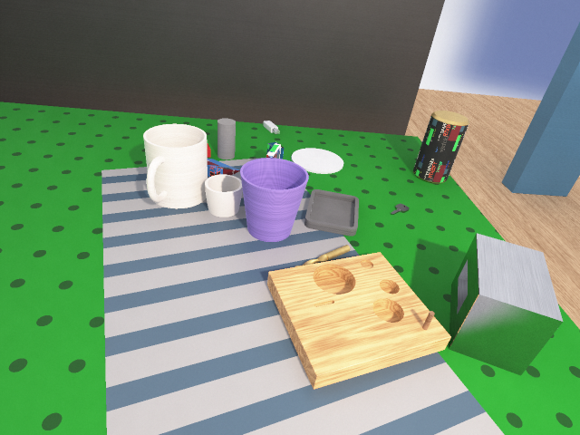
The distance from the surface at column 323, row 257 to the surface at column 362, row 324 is 123 mm.
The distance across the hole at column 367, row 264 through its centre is 16 mm.
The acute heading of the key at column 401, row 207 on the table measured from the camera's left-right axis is 42 degrees.
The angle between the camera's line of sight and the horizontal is 34 degrees.
